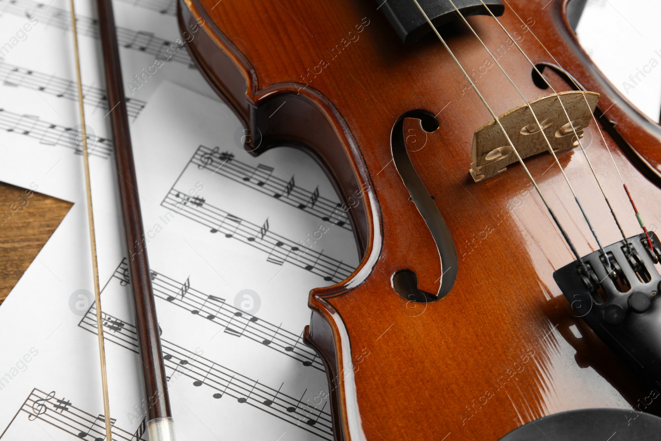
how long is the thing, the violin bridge 4.1 centimetres
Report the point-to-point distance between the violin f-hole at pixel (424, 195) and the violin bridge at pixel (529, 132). 3.6 centimetres
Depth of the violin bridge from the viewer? 22.2 centimetres
